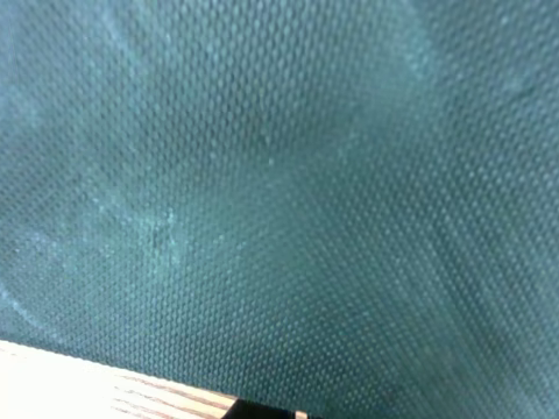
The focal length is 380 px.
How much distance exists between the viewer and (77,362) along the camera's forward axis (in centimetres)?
17.5

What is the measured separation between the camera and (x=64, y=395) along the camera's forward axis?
186 millimetres

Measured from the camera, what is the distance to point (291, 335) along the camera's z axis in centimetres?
9.8

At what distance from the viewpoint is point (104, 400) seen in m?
0.183

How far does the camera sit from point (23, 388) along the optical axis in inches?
7.43
